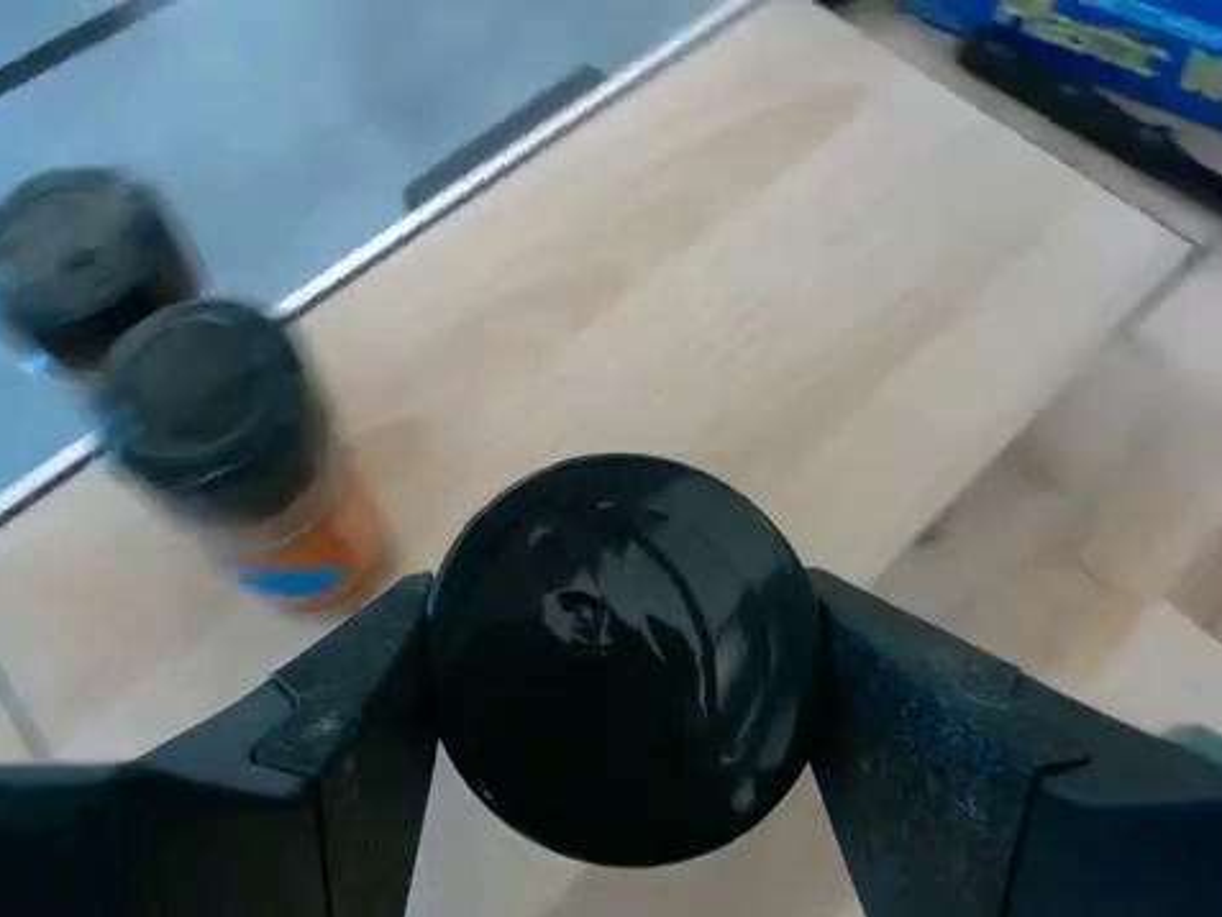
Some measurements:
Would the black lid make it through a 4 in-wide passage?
Yes.
